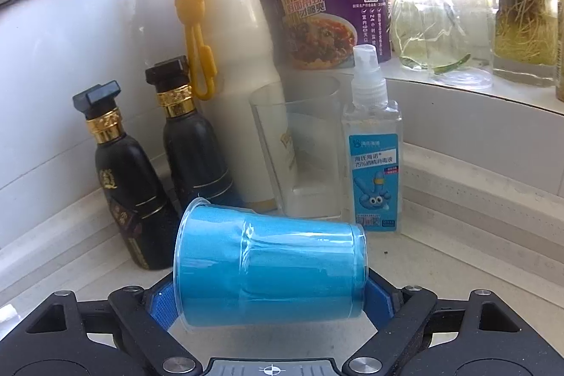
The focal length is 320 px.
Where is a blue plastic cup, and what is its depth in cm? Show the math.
Location: (267, 268)
Endpoints: (173, 262), (366, 262)
Span in pixels = 366 - 173 = 193 px
Physical span: about 6.7 cm
Distance = focal length * physical span / span in pixels = 320 * 6.7 / 193 = 11.1 cm
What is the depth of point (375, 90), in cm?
18.0
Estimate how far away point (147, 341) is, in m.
0.063
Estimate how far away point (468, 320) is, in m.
0.067
